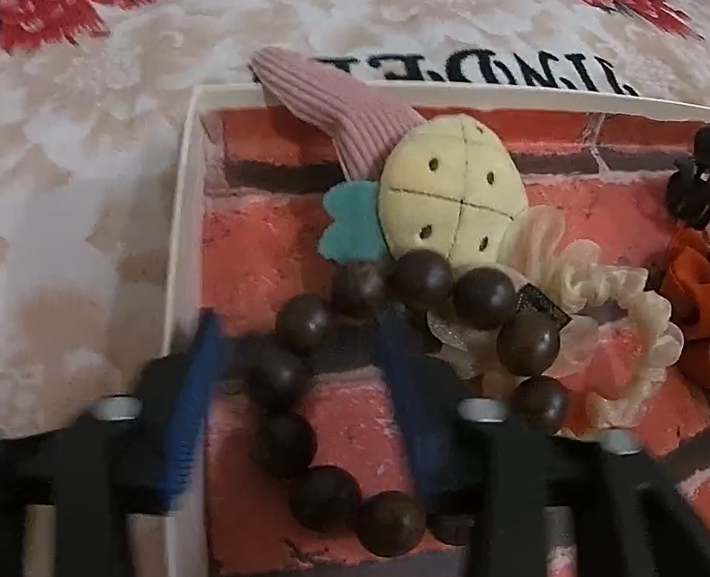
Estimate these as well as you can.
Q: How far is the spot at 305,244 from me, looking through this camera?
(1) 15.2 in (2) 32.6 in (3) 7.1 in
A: (3) 7.1 in
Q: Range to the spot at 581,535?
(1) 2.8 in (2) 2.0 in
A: (1) 2.8 in
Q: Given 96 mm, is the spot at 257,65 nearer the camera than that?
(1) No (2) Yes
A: (1) No
